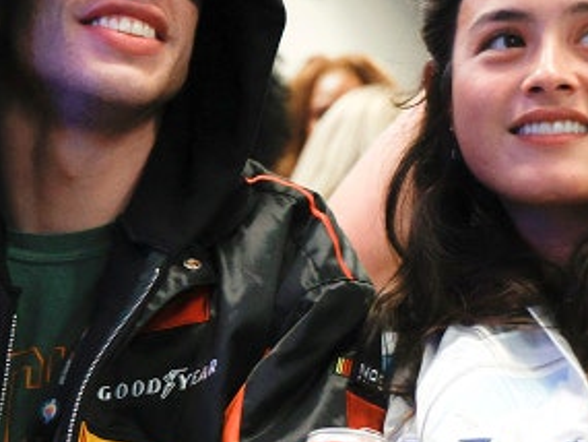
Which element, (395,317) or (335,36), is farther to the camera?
(335,36)

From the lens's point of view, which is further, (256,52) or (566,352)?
(256,52)

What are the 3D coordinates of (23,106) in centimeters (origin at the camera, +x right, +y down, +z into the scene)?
(-36, -15, 222)

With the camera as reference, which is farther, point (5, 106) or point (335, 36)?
point (335, 36)

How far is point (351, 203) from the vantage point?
2573 millimetres

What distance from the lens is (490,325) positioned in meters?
1.93

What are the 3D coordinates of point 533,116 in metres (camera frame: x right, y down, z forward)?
(0.27, -0.12, 1.90)

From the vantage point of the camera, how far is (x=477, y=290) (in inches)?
78.2

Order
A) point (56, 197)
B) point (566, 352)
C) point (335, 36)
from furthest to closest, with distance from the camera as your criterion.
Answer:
1. point (335, 36)
2. point (56, 197)
3. point (566, 352)

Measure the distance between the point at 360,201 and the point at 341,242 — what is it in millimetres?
435

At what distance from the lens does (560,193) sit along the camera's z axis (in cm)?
191

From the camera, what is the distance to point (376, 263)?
8.10ft

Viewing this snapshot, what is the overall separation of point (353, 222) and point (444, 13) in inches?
20.0

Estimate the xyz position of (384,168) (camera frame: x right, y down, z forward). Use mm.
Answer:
(137, -80, 2545)

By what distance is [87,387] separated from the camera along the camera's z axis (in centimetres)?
197

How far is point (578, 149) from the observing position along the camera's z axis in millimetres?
1906

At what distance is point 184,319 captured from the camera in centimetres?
204

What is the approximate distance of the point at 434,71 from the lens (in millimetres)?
2147

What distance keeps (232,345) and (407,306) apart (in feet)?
0.71

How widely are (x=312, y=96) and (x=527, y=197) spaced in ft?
7.29

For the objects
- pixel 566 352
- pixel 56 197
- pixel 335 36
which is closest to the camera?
pixel 566 352

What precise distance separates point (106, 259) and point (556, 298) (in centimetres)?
57

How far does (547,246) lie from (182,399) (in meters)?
0.48
